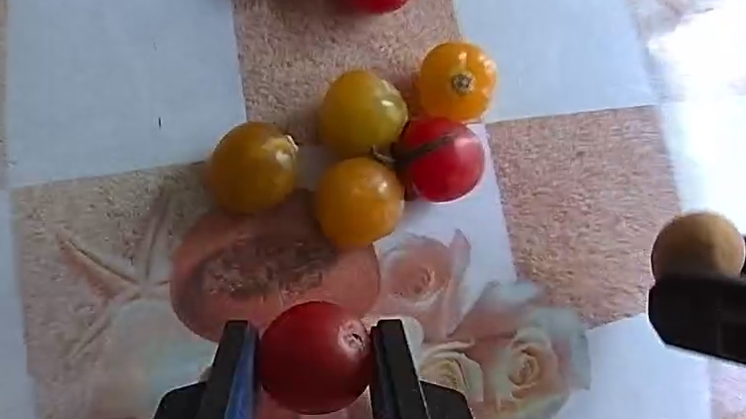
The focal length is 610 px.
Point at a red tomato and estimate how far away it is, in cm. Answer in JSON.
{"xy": [314, 356], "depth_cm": 11.0}
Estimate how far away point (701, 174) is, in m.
0.18
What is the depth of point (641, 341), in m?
0.16
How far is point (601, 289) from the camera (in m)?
0.16
